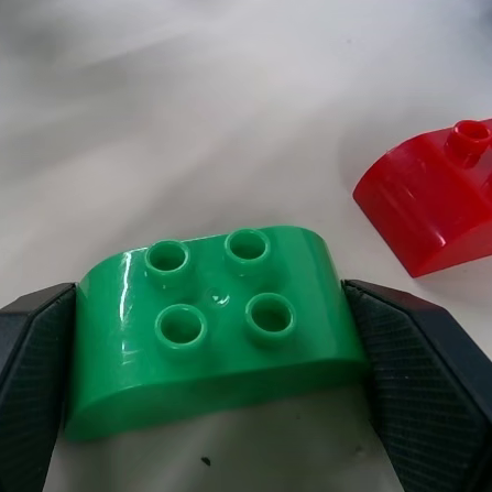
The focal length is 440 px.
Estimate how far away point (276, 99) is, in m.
0.156
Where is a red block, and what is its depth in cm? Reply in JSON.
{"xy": [457, 195], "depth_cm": 10.2}
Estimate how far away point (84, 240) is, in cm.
11.7
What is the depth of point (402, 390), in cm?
7.3
